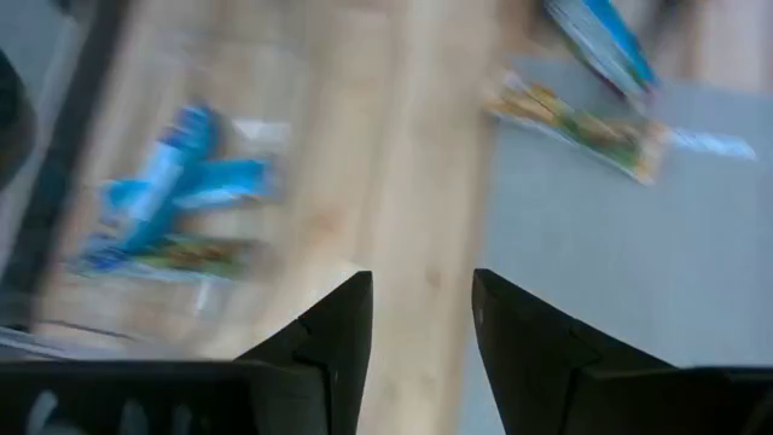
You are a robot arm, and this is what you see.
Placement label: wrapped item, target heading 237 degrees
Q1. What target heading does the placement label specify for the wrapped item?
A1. 237 degrees

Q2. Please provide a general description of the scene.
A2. The photograph is a blurry view past a black gripper towards a light wooden surface with a grey area on the right. Several colourful wrapped items lie in a group on the left, and others are near the upper right.

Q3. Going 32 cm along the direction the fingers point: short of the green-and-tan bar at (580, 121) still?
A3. no

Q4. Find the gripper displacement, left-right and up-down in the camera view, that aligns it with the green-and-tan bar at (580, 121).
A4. right 13.6 cm, then up 2.5 cm

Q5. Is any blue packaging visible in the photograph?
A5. Yes, it is.

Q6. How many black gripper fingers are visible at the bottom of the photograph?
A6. Two fingers.

